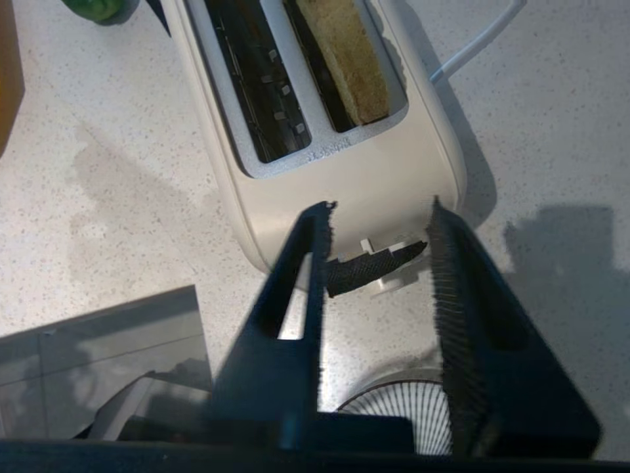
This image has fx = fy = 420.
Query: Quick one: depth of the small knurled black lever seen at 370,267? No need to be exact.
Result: 22 centimetres
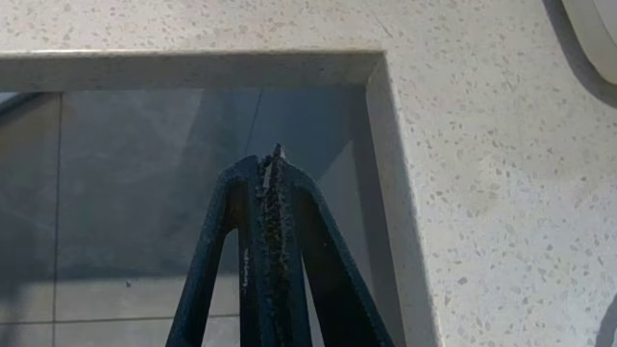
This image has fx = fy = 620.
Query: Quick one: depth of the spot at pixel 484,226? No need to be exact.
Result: 34 centimetres
